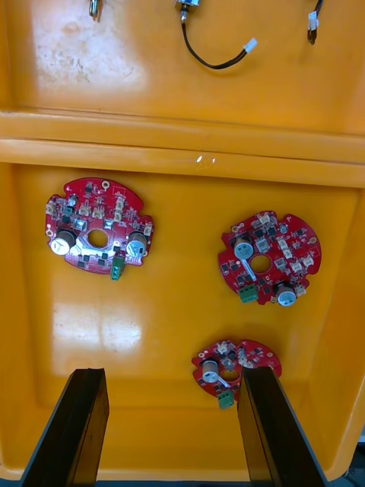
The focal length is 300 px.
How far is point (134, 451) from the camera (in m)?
0.298
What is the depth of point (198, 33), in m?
0.221
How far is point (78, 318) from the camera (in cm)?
29.7
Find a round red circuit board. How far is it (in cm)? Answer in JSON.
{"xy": [228, 358], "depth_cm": 30.8}
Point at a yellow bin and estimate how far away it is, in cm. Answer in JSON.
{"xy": [131, 95], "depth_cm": 23.2}
